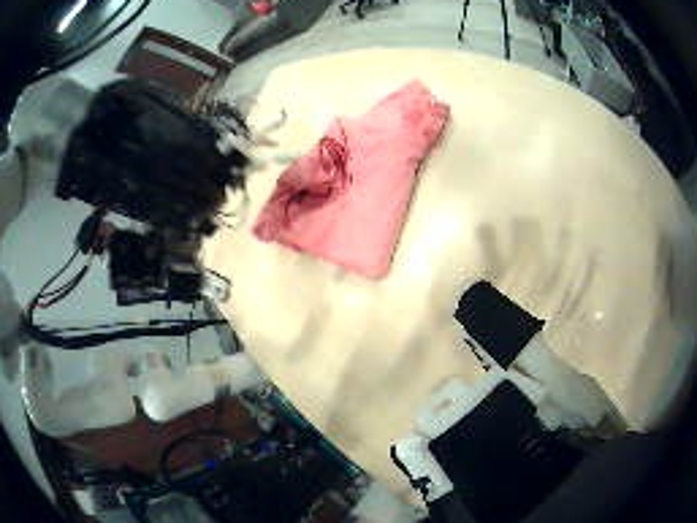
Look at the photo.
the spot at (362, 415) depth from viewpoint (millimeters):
296
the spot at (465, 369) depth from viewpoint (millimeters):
226
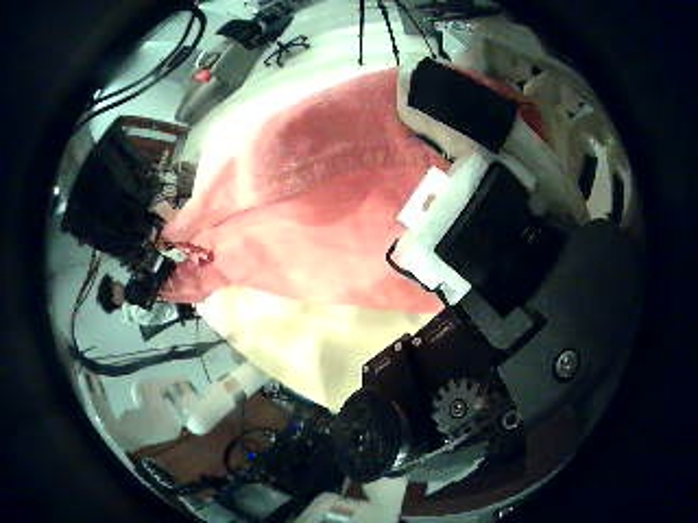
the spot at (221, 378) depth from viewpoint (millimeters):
322
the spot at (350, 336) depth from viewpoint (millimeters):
266
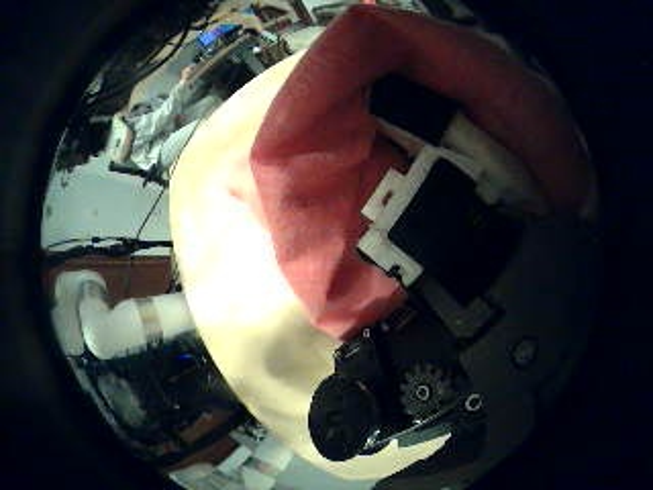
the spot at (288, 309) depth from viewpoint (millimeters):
177
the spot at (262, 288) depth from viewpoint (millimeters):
190
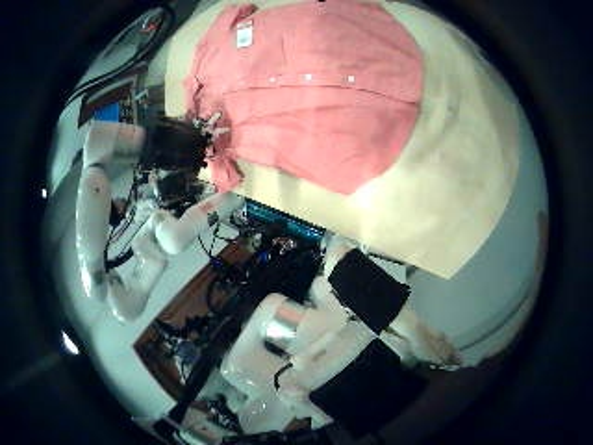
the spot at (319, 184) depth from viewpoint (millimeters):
301
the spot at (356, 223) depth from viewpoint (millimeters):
308
